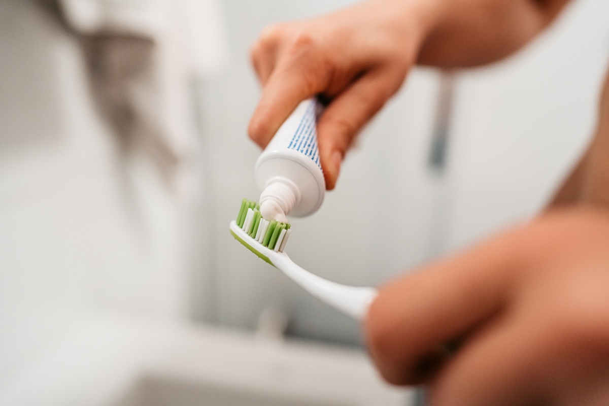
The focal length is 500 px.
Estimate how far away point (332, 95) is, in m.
0.31
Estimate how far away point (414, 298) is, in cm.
21.4
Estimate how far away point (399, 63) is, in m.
0.32
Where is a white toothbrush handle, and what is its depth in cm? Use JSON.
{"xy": [328, 289], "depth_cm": 23.8}
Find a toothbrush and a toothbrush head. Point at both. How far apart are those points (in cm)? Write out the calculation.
Toothbrush: pixel (275, 256), depth: about 24.2 cm
Toothbrush head: pixel (259, 231), depth: about 24.3 cm
Offset across the image: about 1.5 cm
Depth offset = 24.3 - 24.2 = 0.1 cm
Straight-line distance = sqrt(offset across the image^2 + depth offset^2) = sqrt(1.5^2 + 0.1^2) = 1.5 cm
